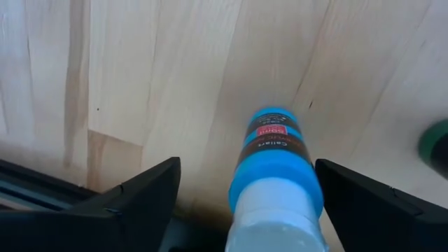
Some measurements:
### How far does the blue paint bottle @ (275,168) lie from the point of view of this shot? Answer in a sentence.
The z-distance from the camera to the blue paint bottle @ (275,168) is 0.076 m.

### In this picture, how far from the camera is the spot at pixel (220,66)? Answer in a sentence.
From the viewpoint of this photo, the spot at pixel (220,66) is 0.142 m away.

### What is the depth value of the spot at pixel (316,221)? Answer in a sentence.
The spot at pixel (316,221) has a depth from the camera of 0.064 m.

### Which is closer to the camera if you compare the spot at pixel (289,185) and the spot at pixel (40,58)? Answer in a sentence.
Checking the spot at pixel (289,185) against the spot at pixel (40,58), the one with less depth is the spot at pixel (289,185).

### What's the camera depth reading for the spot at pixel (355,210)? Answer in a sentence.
In camera coordinates, the spot at pixel (355,210) has a depth of 0.078 m.

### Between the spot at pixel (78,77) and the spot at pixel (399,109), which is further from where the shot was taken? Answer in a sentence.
When the spot at pixel (399,109) and the spot at pixel (78,77) are compared by camera distance, the farther is the spot at pixel (78,77).

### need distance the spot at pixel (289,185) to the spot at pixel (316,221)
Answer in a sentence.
The spot at pixel (289,185) and the spot at pixel (316,221) sit about 0.013 m from each other.

